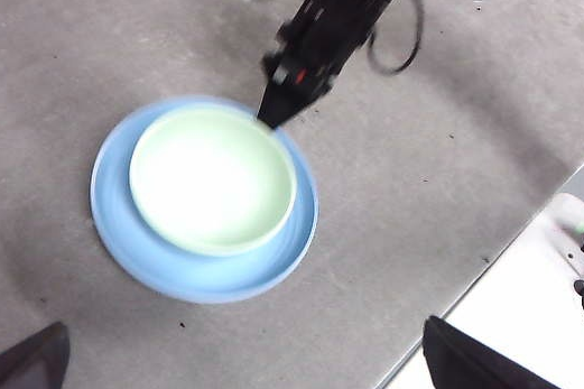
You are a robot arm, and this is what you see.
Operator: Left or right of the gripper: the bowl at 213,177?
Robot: Left
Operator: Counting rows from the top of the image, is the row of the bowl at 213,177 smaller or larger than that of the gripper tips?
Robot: Smaller
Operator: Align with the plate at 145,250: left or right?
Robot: Left
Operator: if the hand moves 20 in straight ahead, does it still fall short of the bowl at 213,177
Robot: No
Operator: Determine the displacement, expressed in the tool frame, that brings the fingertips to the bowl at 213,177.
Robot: Left: 3.3 cm, down: 6.3 cm and forward: 34.2 cm
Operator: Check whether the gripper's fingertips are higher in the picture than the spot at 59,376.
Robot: Yes
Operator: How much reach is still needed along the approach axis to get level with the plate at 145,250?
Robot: 30.1 cm
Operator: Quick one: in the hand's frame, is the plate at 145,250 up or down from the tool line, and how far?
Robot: Down: 11.8 cm
